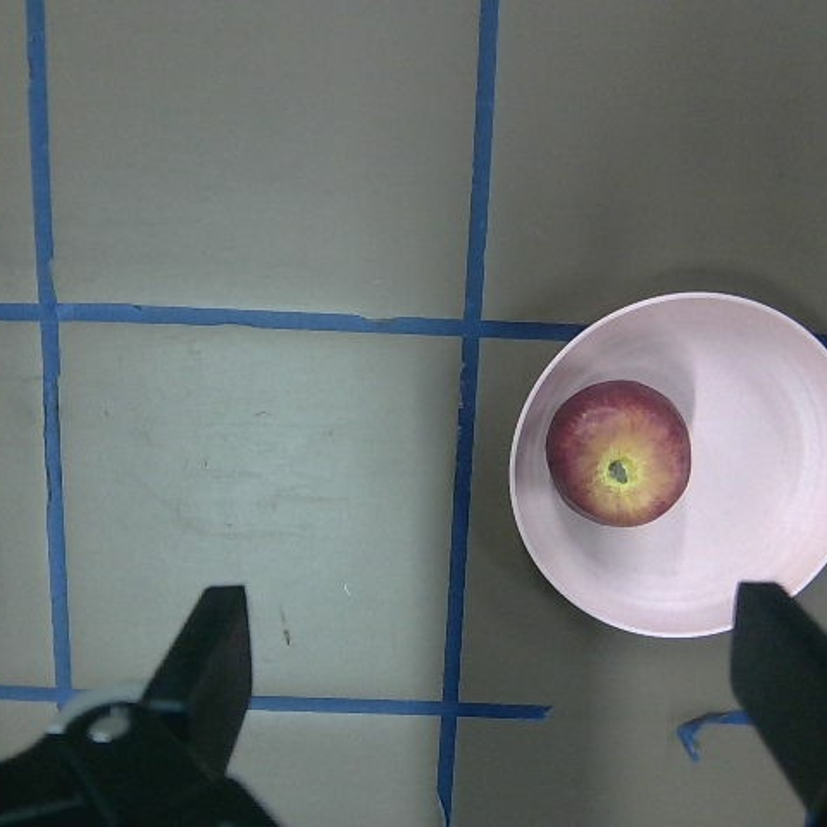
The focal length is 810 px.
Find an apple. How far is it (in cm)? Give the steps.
Location: (617, 438)
Endpoints: (618, 381), (618, 526)
Size in the image = 526 - 381 = 145 px
Real size ≈ 7.4 cm
Distance = focal length * real size / size in the image = 810 * 7.4 / 145 = 41.3 cm
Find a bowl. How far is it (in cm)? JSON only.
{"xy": [764, 397], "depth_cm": 45.8}
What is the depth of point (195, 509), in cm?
47.1
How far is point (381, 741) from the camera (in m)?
0.502
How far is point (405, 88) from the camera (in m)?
0.429
